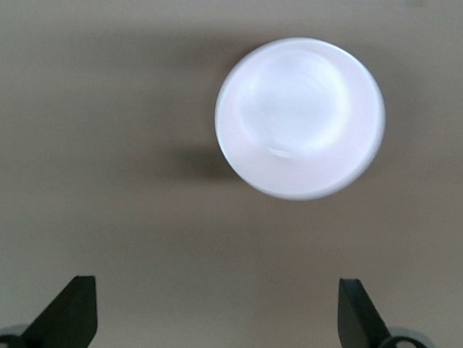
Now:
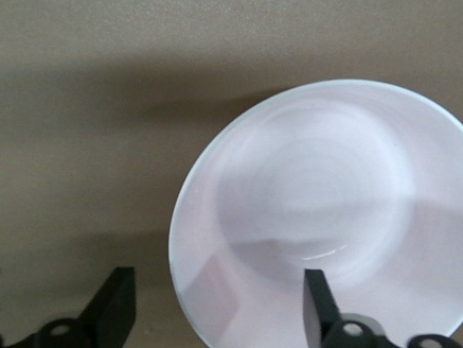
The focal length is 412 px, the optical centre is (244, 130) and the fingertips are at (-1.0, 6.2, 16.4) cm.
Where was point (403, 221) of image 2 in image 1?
[341, 124]
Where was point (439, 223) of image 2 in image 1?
[355, 127]
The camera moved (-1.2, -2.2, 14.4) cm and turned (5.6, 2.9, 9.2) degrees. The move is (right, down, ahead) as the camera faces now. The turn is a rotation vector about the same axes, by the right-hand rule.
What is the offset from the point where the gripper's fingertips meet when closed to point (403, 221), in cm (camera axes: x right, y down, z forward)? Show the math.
Same point in image 1: (341, 124)
Lens distortion: small
Corrected for the turn = (341, 124) rotated by (-5.6, -2.9, -9.2) degrees = (320, 150)
Shift in x = 320 − 403 = -83 px
Pixels from centre = 320 − 244 = 76 px
Depth = (focal length × move right − pixels from centre × move ahead) / shift = (412 × (-1.2) − 76 × 14.4) / (-83) = (-494.4 − 1094.4) / (-83) = -1588.8 / (-83) = 19.1 cm
Right of the camera = (x − centre x) × depth / focal length = (403 − 244) × 19.1 / 412 = 7.4 cm
Down from the camera = (y − centre y) × depth / focal length = (221 − 130) × 19.1 / 412 = 4.2 cm
Offset = (right, down, depth) − fingertips = (7.4, 4.2, 19.1) − (-1.0, 6.2, 16.4) = (8.4, -2.0, 2.7) cm
If I closed now, would that point be between the fingertips? no
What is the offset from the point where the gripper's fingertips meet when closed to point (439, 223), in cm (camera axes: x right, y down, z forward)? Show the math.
Same point in image 1: (355, 127)
Lens distortion: small
Corrected for the turn = (355, 127) rotated by (-5.6, -2.9, -9.2) degrees = (335, 151)
Shift in x = 335 − 439 = -104 px
Pixels from centre = 335 − 244 = 91 px
Depth = (focal length × move right − pixels from centre × move ahead) / shift = (412 × (-1.2) − 91 × 14.4) / (-104) = (-494.4 − 1310.4) / (-104) = -1804.8 / (-104) = 17.4 cm
Right of the camera = (x − centre x) × depth / focal length = (439 − 244) × 17.4 / 412 = 8.2 cm
Down from the camera = (y − centre y) × depth / focal length = (223 − 130) × 17.4 / 412 = 3.9 cm
Offset = (right, down, depth) − fingertips = (8.2, 3.9, 17.4) − (-1.0, 6.2, 16.4) = (9.2, -2.3, 1.0) cm
If I closed now, would that point be between the fingertips? no
